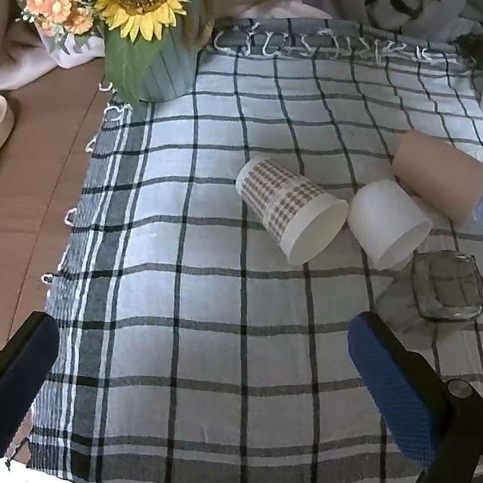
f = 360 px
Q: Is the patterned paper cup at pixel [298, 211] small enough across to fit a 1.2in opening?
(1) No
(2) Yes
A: (1)
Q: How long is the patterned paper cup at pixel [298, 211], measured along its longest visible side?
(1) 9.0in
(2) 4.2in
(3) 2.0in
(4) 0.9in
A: (2)
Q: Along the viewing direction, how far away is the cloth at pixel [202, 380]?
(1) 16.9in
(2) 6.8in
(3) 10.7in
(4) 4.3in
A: (3)
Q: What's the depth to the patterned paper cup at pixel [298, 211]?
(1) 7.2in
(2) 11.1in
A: (2)
